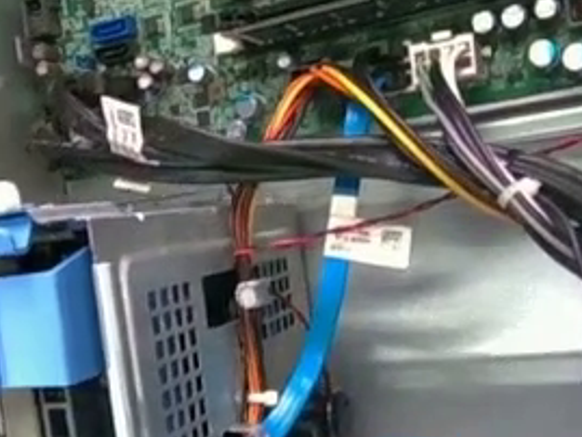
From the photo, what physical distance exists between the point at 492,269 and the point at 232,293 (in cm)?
10.1

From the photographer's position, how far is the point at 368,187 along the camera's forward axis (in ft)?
0.959

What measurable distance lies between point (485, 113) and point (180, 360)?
133mm

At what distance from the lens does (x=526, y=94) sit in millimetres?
288

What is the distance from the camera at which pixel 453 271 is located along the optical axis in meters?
0.317

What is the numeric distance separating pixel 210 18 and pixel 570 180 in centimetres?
13.3

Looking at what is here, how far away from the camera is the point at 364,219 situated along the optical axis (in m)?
0.288

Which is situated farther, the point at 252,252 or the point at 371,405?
the point at 371,405

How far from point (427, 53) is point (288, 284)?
0.277 feet

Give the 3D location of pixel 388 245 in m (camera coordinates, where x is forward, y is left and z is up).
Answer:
(0.264, -0.028, -0.008)

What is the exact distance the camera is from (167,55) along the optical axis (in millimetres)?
329

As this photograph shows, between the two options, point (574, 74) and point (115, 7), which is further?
point (115, 7)

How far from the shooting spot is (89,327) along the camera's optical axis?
0.196 meters

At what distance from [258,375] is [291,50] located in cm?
11.5

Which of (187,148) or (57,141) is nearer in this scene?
(187,148)

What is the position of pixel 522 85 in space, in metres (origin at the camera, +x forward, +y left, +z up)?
(0.288, -0.071, 0.041)

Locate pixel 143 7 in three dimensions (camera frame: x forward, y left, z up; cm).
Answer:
(33.2, 5.7, 8.1)

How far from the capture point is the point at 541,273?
30.8 centimetres

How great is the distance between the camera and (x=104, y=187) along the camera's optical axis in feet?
1.150

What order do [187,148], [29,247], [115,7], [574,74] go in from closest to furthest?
[29,247] → [187,148] → [574,74] → [115,7]

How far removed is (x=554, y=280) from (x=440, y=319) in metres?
0.040

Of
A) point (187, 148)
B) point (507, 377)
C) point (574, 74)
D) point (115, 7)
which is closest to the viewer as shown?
point (187, 148)

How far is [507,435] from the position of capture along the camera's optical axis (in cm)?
31.3
